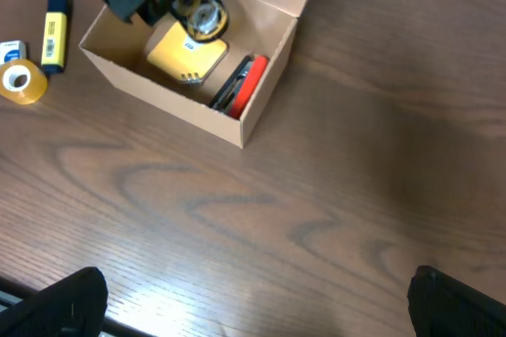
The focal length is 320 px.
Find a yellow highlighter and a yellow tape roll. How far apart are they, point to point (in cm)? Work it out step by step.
Yellow highlighter: pixel (54, 44), depth ≈ 41.3 cm
Yellow tape roll: pixel (19, 78), depth ≈ 40.4 cm
Offset in the image plane ≈ 6.2 cm
Depth offset = 41.3 - 40.4 = 0.9 cm
Straight-line distance = sqrt(offset in the image plane^2 + depth offset^2) = sqrt(6.2^2 + 0.9^2) = 6.3 cm
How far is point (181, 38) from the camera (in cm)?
41.7
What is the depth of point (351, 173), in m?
0.41
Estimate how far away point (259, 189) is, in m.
0.40
